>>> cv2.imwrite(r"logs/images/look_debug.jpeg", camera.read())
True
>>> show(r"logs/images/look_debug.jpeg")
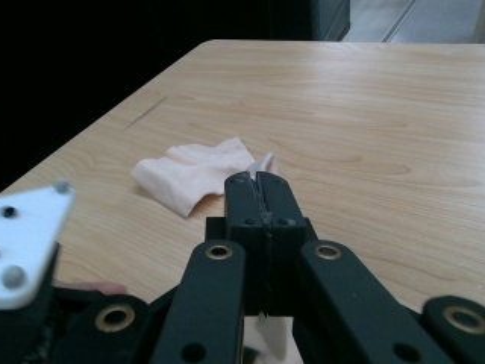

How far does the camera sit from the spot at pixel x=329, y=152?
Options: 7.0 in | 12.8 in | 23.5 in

12.8 in

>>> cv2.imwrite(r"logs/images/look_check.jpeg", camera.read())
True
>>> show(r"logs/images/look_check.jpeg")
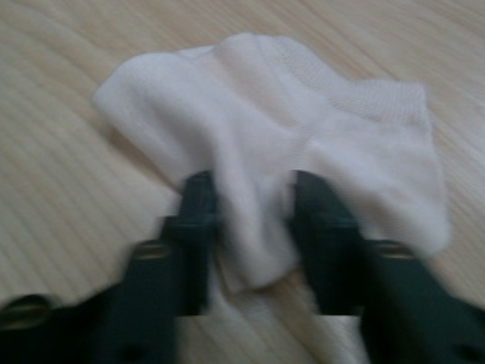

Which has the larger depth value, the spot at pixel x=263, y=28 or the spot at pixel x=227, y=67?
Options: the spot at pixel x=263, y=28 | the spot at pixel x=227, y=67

the spot at pixel x=263, y=28

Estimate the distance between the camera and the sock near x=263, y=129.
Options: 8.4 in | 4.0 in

4.0 in

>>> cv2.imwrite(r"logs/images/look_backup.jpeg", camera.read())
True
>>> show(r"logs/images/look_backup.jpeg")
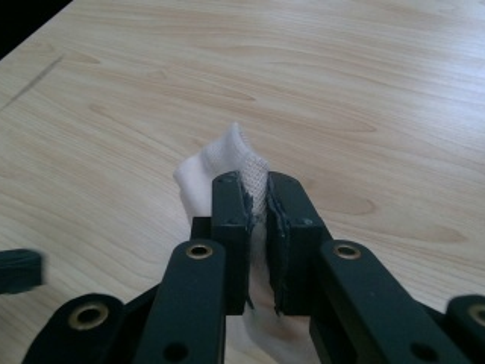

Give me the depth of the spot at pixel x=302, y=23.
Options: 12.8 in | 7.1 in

12.8 in

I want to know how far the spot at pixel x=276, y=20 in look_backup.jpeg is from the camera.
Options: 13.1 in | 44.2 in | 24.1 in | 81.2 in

13.1 in

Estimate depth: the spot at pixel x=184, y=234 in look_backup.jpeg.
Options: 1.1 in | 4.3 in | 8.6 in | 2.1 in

8.6 in

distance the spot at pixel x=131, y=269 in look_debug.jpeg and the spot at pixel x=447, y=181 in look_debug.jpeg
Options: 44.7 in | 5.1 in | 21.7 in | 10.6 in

10.6 in

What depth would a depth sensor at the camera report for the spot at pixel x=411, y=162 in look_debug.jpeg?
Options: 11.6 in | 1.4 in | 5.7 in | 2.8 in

11.6 in

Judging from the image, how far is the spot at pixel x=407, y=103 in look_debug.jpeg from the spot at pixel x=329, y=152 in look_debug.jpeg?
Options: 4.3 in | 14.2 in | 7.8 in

4.3 in

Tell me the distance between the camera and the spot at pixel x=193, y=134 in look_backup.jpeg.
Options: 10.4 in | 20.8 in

10.4 in

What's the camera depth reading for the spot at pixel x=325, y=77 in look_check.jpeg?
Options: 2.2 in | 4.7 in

4.7 in

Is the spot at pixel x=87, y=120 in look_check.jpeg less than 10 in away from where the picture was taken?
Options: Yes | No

Yes

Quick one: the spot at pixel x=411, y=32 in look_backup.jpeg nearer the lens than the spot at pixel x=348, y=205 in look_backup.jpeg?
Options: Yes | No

No

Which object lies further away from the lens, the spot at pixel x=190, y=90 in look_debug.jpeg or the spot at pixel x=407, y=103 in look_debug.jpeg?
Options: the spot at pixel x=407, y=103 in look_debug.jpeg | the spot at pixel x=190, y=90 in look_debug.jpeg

the spot at pixel x=190, y=90 in look_debug.jpeg

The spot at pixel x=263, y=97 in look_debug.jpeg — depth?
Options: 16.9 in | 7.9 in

16.9 in

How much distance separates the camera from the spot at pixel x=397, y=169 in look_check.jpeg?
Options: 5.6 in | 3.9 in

3.9 in

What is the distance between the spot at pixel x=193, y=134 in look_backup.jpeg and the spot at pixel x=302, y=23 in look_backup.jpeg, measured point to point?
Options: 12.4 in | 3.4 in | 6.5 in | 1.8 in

6.5 in

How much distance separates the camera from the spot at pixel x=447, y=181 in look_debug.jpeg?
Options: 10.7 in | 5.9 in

10.7 in

